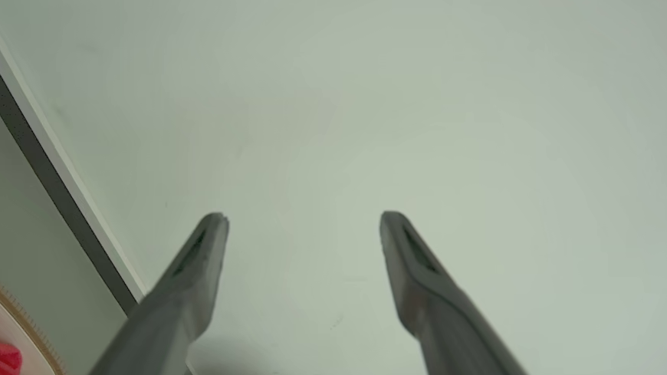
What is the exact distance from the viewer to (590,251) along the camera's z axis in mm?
737

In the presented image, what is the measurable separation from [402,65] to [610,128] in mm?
354

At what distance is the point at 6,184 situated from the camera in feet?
1.74

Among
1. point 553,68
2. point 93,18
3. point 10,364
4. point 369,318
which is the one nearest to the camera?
point 10,364

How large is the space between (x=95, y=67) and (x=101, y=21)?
0.226 ft

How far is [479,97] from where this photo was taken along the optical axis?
0.60m

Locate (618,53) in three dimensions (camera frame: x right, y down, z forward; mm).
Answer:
(416, -197, 578)

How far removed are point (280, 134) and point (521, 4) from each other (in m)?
0.39

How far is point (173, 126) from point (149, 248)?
0.25m

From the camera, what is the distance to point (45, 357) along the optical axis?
391mm

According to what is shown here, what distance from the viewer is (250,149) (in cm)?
60.8

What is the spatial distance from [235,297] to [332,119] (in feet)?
1.36

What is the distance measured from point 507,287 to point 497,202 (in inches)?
7.97

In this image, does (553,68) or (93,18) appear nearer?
(93,18)

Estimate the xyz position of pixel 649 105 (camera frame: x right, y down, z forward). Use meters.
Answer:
(0.489, -0.127, 0.614)

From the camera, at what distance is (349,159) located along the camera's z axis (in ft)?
2.06

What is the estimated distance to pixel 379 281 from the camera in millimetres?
744

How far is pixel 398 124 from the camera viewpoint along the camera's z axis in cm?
60.8

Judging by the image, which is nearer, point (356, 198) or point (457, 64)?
point (457, 64)

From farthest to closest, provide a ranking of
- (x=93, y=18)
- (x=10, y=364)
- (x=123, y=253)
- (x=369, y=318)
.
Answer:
(x=369, y=318)
(x=123, y=253)
(x=93, y=18)
(x=10, y=364)

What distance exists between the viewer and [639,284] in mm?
780

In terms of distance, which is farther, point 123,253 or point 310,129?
point 123,253

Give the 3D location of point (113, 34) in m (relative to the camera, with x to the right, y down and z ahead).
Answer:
(-0.320, -0.224, 0.514)
